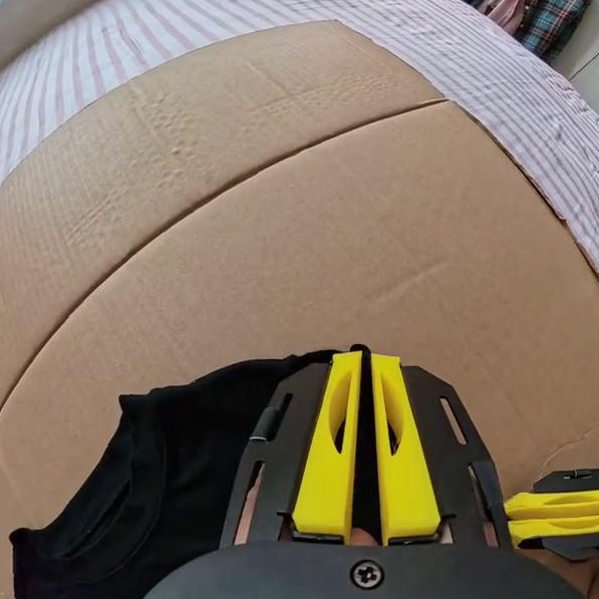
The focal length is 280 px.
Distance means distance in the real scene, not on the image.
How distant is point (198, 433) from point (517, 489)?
387 millimetres

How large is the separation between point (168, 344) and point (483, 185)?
1.545 feet

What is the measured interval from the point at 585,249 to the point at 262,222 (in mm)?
537

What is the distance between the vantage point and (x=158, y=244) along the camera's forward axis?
310mm

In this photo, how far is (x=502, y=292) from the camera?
30.5 cm

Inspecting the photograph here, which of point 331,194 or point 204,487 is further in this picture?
point 331,194

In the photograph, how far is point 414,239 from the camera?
32.1 cm

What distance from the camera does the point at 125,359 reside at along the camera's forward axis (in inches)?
10.71

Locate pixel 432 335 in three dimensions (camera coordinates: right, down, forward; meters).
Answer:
(0.147, 0.036, 0.286)

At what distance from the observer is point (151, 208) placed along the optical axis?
12.67 inches

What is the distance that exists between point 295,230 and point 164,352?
0.624 feet

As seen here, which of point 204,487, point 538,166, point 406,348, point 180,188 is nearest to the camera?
point 204,487

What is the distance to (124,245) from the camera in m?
0.308

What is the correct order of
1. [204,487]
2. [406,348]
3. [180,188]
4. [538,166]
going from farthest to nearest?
[538,166], [180,188], [406,348], [204,487]

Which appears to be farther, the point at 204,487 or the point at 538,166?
the point at 538,166

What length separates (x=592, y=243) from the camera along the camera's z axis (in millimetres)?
387

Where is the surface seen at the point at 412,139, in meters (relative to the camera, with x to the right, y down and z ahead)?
(0.156, -0.249, 0.375)

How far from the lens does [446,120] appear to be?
400 millimetres

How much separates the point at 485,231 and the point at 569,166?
49.9 centimetres

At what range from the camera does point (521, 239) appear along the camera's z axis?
1.092ft

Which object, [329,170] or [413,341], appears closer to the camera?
[413,341]

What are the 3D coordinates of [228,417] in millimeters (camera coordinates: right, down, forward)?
(-70, 107, 247)

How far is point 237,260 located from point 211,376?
0.124 meters
